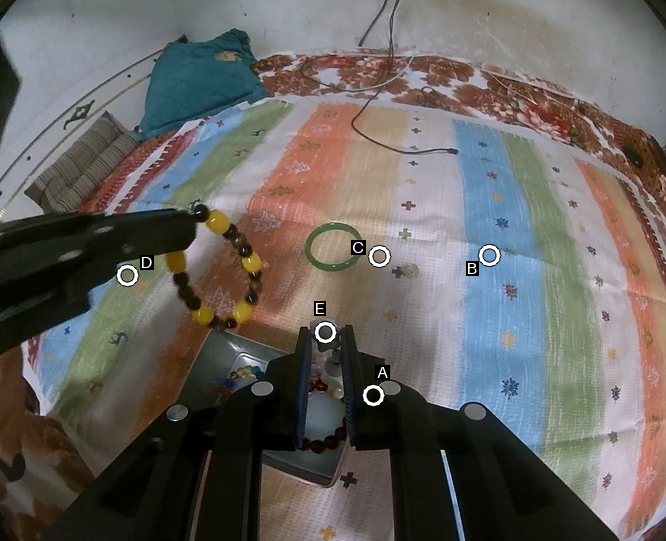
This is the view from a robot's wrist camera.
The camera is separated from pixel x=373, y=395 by 3.1in.
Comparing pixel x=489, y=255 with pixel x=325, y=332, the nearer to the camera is pixel x=325, y=332.
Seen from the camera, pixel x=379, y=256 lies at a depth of 13.0in.
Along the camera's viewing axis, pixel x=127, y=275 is 13.5in out.
